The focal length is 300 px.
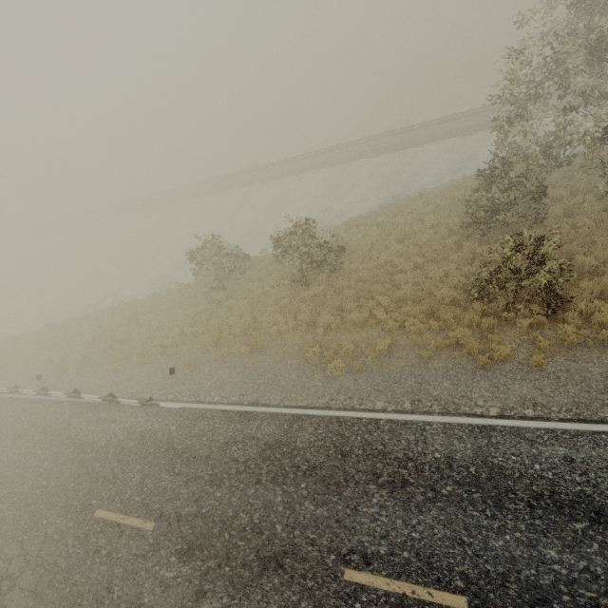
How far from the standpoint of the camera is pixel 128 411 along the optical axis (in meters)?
11.8

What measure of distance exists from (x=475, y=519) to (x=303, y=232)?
39.0 feet

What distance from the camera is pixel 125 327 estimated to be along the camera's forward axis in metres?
16.9

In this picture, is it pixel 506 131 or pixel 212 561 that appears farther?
pixel 506 131

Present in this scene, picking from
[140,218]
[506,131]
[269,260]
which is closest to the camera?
[506,131]

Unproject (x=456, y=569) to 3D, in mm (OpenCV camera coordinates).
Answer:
(2900, 5050, 5781)

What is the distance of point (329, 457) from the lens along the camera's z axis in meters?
8.16

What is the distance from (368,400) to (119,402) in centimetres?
987

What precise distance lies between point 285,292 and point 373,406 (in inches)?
298

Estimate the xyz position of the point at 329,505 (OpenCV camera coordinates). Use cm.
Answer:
(60, 481, 724)

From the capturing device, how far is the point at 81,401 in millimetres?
13195

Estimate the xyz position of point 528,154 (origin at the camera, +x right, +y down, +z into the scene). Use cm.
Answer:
(883, -588, 1195)

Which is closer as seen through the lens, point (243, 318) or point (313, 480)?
point (313, 480)

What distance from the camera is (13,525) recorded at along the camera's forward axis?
930cm

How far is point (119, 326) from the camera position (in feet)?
58.1

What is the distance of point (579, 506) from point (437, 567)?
3038 millimetres

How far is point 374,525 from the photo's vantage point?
668cm

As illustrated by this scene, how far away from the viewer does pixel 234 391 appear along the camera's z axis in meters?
11.3

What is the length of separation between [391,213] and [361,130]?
29028mm

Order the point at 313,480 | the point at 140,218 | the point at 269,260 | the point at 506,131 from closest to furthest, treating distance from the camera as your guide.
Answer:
the point at 313,480 < the point at 506,131 < the point at 269,260 < the point at 140,218

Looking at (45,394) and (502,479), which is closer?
(502,479)

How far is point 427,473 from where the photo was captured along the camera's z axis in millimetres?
7188

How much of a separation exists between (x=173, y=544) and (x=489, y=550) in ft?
23.5
